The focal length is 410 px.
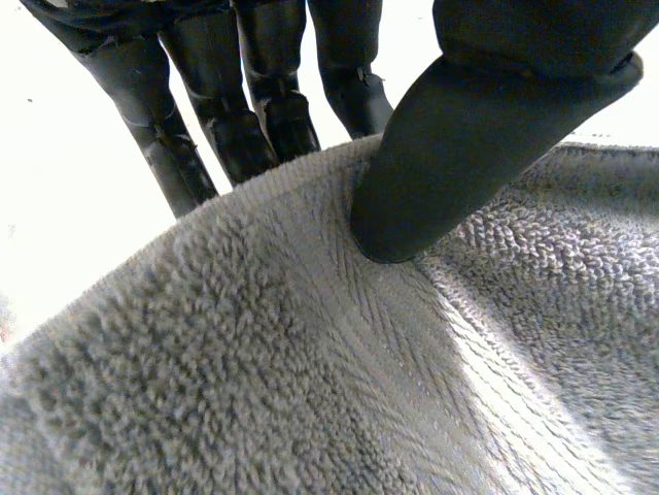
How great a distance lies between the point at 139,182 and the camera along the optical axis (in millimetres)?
597

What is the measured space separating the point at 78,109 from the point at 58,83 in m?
0.042

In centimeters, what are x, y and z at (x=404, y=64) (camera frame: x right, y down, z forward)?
(12.5, -31.6, 68.1)

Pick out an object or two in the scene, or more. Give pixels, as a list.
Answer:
- towel [309,371]

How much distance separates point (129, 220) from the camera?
0.599 metres

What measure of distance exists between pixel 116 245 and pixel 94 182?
0.319 feet

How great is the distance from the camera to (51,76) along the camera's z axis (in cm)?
55.4

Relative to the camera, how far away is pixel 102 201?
58.8 cm

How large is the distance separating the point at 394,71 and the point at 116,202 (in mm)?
490

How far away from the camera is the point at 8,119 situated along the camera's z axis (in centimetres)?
54.8

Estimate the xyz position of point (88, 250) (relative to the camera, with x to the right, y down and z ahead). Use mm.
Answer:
(-356, -1, 590)

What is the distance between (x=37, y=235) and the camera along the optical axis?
22.50 inches

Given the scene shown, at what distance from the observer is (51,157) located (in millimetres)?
565

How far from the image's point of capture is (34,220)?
56.8cm
